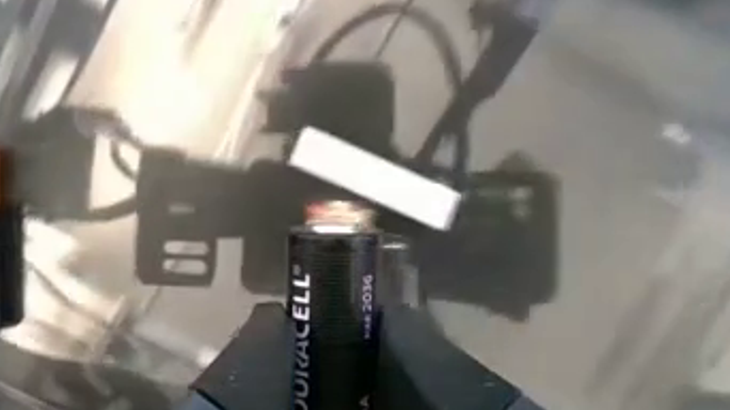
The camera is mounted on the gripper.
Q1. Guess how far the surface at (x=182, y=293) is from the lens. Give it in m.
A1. 0.17 m

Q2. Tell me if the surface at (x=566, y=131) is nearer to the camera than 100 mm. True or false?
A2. false

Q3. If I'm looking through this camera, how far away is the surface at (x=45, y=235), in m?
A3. 0.16 m

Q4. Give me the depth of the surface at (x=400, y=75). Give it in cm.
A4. 17 cm

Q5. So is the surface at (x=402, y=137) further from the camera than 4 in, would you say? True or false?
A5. true

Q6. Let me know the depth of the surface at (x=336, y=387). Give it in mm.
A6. 97 mm

